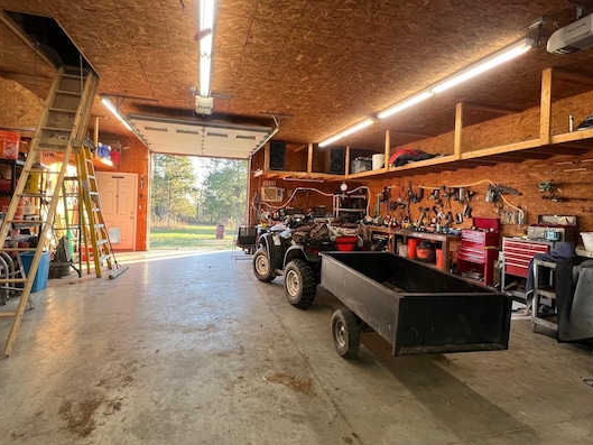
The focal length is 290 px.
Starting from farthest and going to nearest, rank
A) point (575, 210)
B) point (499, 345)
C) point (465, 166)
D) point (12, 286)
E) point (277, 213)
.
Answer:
point (277, 213) → point (465, 166) → point (575, 210) → point (12, 286) → point (499, 345)

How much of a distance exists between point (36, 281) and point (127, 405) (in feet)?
10.6

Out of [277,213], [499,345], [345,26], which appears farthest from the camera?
[277,213]

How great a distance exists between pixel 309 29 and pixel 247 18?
64 cm

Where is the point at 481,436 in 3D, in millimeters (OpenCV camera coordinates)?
(1093, 1275, 1908)

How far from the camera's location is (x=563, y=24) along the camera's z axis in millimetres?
2762

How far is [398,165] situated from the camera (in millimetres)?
6009

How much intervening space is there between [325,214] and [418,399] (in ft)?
20.8

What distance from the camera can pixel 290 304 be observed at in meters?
4.02

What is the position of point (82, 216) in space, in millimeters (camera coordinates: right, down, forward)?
(-3838, -114, 4792)

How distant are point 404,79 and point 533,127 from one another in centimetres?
268

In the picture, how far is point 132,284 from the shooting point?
4.61 m

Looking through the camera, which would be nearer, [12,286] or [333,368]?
[333,368]

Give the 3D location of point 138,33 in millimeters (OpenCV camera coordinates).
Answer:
(-1697, -2027, 2801)

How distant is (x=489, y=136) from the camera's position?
577cm

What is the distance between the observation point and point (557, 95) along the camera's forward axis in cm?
446

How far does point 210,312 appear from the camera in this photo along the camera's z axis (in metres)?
3.59

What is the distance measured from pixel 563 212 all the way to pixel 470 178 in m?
1.69

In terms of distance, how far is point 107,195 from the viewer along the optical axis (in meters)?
7.52

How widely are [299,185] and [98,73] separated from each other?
241 inches

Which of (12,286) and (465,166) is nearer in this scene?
(12,286)

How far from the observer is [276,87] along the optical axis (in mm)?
4255

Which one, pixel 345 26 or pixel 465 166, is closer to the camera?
pixel 345 26
